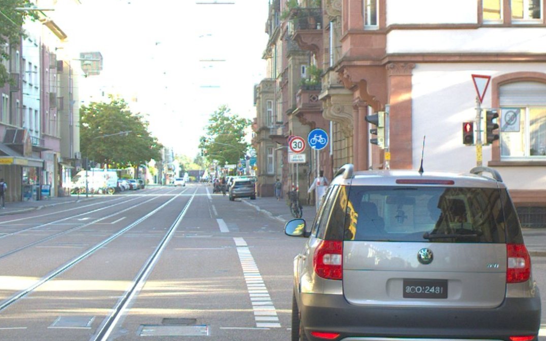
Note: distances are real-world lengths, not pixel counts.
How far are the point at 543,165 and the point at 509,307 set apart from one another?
120 feet

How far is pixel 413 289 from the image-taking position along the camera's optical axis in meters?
12.4

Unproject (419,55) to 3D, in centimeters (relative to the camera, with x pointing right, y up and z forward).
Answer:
(405, 315, 4838)

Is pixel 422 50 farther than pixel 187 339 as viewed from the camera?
Yes

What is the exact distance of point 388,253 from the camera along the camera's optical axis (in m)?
12.4

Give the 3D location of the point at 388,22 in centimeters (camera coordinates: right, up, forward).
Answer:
(332, 422, 5038)

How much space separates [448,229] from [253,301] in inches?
359

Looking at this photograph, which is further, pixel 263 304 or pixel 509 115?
pixel 509 115

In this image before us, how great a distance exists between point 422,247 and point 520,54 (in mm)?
36786

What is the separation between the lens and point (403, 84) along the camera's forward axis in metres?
50.0

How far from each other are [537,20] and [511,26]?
0.72 meters

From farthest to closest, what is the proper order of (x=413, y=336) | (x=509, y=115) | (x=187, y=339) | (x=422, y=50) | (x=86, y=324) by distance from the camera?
(x=422, y=50) > (x=509, y=115) > (x=86, y=324) > (x=187, y=339) > (x=413, y=336)

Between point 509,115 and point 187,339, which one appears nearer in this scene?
point 187,339

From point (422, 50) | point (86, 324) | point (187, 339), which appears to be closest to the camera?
point (187, 339)

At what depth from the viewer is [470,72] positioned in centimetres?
4854

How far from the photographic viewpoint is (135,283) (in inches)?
1007

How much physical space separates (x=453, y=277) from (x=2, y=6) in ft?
214

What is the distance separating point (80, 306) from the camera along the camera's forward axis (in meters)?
21.0

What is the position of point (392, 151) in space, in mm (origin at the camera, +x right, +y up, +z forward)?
(3614, 584, 53100)

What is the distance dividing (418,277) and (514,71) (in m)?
36.8

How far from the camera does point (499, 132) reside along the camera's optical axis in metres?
48.5

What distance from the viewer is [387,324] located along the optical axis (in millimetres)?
12307

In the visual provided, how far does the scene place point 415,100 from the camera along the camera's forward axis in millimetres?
48423
